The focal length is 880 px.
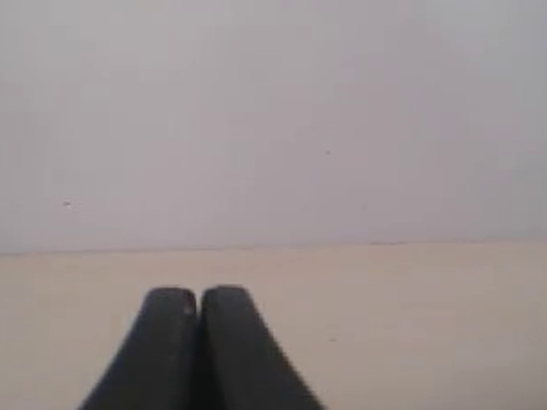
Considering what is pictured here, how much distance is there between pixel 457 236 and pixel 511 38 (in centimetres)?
16.6

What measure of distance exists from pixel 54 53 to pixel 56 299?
0.181 m

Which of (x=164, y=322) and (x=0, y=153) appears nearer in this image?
(x=164, y=322)

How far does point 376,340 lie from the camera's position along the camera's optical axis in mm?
598

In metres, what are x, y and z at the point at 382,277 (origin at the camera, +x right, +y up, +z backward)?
(0.080, -0.053, -0.678)

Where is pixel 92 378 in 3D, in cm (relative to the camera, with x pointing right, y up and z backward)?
(-11.1, -10.6, -55.4)

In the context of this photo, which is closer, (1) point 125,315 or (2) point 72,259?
(1) point 125,315

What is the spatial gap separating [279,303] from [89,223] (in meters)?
0.173

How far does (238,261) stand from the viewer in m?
0.702

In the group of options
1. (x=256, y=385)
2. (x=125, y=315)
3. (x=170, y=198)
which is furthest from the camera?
(x=170, y=198)

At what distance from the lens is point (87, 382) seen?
21.64 inches

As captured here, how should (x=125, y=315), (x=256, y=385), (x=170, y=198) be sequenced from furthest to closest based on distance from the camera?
(x=170, y=198) → (x=125, y=315) → (x=256, y=385)

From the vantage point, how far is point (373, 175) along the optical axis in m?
0.708

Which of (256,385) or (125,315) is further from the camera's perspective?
(125,315)

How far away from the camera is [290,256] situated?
28.05 inches

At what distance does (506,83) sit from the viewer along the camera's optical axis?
2.239 ft

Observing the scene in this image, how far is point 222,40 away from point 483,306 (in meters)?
0.262

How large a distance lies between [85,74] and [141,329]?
57.4 cm

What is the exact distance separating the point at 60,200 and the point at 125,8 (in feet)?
0.546

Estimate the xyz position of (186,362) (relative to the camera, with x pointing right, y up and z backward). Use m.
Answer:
(-0.009, -0.017, -0.097)

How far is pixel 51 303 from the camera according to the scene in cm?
64.1

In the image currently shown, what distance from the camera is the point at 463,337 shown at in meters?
0.605

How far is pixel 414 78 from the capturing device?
2.214 ft
